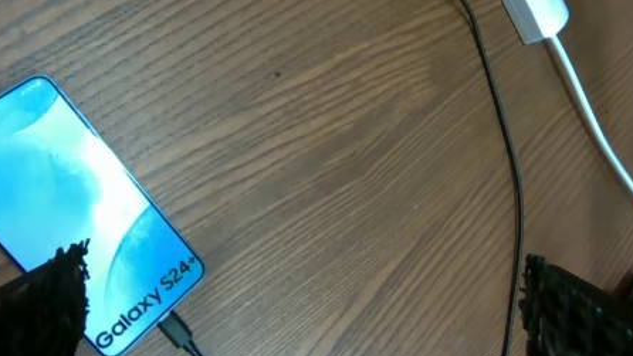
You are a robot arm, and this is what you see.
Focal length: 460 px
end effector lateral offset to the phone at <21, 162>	6 in to the left.
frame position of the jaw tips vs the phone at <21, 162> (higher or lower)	Lower.
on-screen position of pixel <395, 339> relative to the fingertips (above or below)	Below.
